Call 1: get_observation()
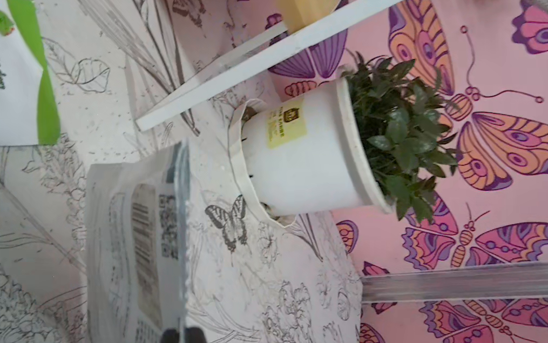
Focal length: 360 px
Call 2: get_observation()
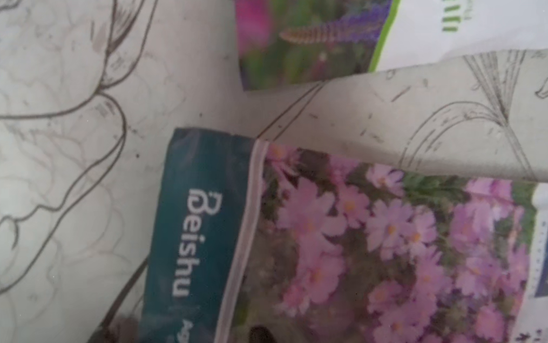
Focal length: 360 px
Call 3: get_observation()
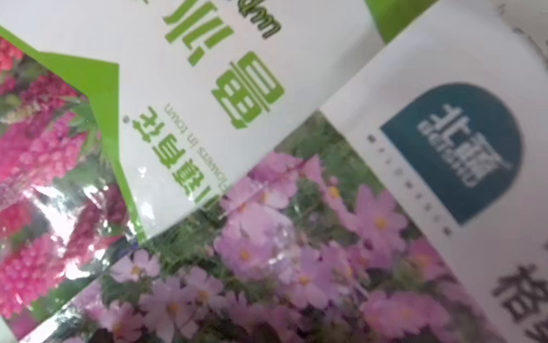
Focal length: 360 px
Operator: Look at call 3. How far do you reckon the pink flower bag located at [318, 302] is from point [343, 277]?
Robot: The straight-line distance between the pink flower bag located at [318, 302] and point [343, 277] is 0.009 m.
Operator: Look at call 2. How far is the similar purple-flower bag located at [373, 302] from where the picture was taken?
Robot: The distance between the camera and the similar purple-flower bag located at [373, 302] comes out to 0.123 m.
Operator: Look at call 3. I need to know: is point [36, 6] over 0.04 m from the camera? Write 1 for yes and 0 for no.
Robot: 1
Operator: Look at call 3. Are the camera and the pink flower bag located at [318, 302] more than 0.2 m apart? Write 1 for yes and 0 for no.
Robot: 0
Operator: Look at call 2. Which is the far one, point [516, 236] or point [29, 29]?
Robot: Given point [516, 236] and point [29, 29], the farther one from the lens is point [516, 236].
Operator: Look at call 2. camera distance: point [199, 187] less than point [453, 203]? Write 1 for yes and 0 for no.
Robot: 1
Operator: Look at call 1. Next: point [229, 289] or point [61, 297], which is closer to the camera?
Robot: Between point [61, 297] and point [229, 289], the nearer to the camera turns out to be point [61, 297].
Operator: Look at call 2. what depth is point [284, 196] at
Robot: Point [284, 196] has a depth from the camera of 0.103 m.
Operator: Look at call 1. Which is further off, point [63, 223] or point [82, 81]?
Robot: From the camera's viewpoint, the farther of point [63, 223] and point [82, 81] is point [82, 81].
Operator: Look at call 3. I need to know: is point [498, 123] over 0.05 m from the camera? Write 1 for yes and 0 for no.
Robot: 1
